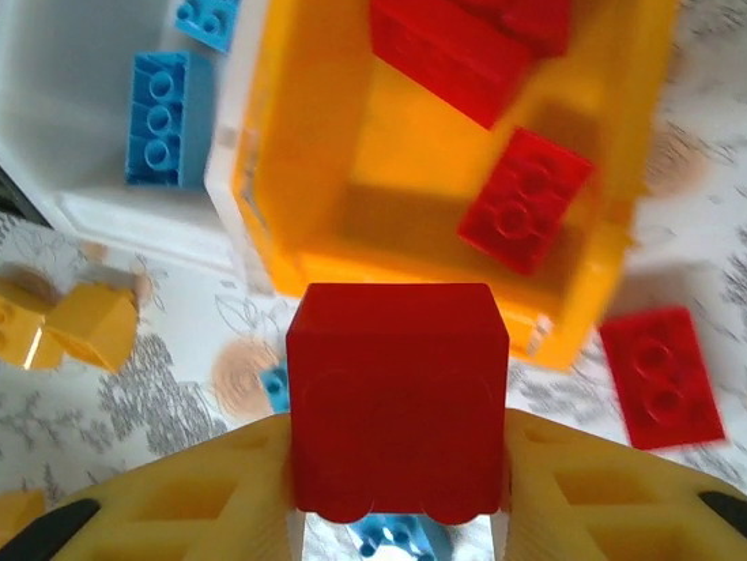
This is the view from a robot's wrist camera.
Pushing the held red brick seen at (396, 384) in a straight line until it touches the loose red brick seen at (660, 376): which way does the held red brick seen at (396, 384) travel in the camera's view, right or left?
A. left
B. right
B. right
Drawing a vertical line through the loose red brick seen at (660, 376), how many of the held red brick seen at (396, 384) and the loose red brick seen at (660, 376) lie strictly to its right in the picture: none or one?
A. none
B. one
A. none
